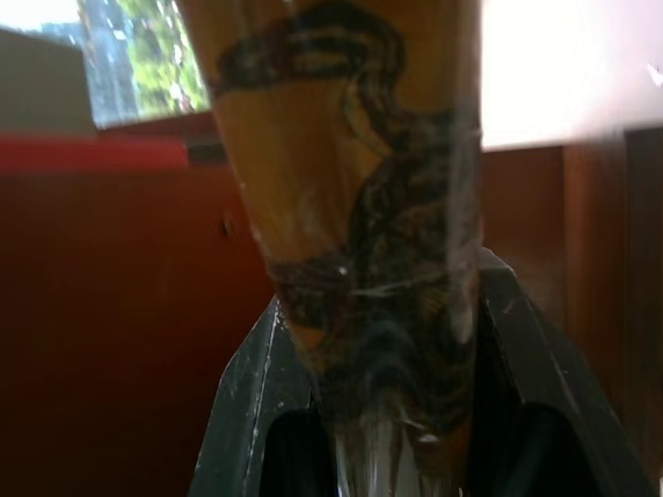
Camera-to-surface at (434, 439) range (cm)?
6.2
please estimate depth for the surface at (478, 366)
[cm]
6.4
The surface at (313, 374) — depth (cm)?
6.3
